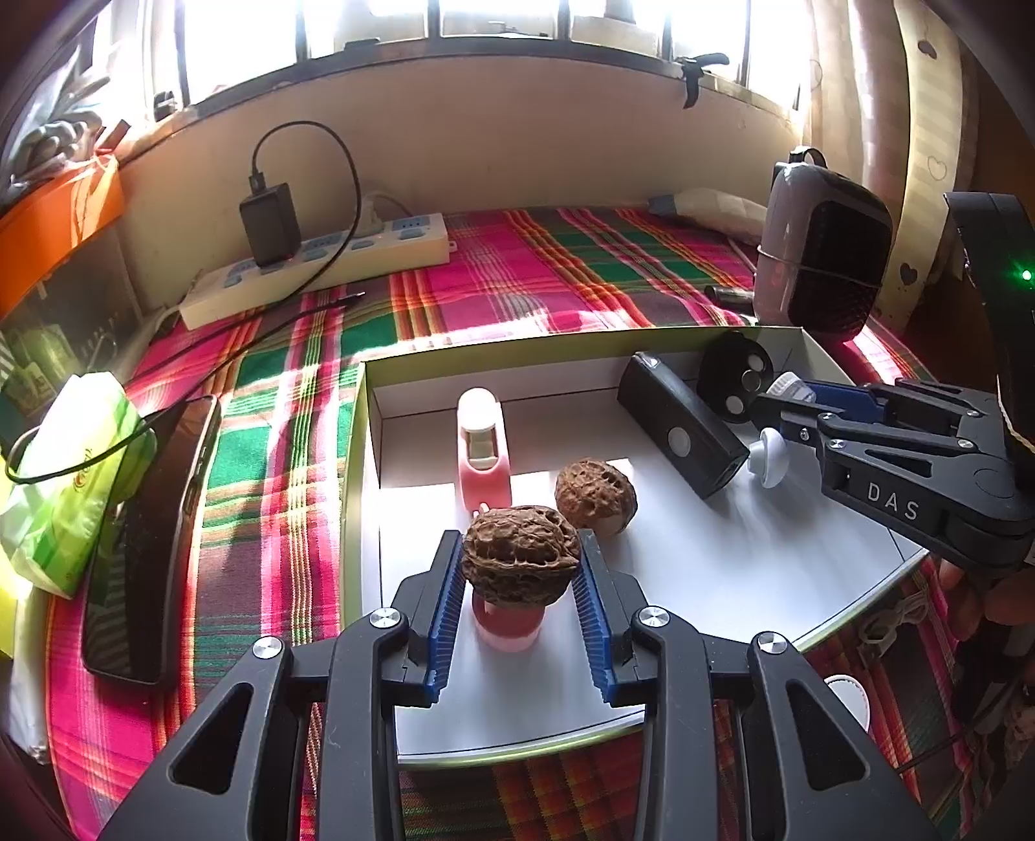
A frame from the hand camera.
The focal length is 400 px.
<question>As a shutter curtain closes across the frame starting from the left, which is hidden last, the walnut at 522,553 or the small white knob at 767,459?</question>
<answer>The small white knob</answer>
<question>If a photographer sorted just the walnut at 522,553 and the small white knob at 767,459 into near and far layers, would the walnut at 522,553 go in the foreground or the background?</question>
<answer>The foreground</answer>
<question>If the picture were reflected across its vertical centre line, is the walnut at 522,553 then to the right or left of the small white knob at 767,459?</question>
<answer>Right</answer>
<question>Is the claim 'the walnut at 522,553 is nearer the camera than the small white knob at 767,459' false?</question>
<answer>No</answer>
